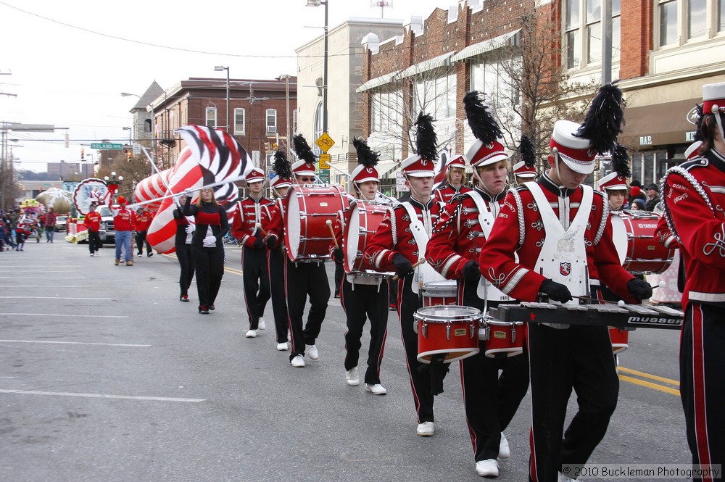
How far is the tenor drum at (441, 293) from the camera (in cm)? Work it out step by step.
Edges: (421, 292), (457, 292)
Real size: about 25.4 cm
Size in pixels = 457 - 421 = 36 px
Focal length: about 820 px
Distance = focal length * real size / size in pixels = 820 * 25.4 / 36 = 578.6 cm
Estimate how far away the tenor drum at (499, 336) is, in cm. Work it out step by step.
Edges: (479, 336), (525, 336)
Real size: about 26.9 cm
Size in pixels = 525 - 479 = 46 px
Distance = focal length * real size / size in pixels = 820 * 26.9 / 46 = 479.5 cm
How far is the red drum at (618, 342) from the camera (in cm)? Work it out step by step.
Edges: (615, 327), (615, 354)
Real size: about 15.6 cm
Size in pixels = 354 - 327 = 27 px
Distance = focal length * real size / size in pixels = 820 * 15.6 / 27 = 473.8 cm
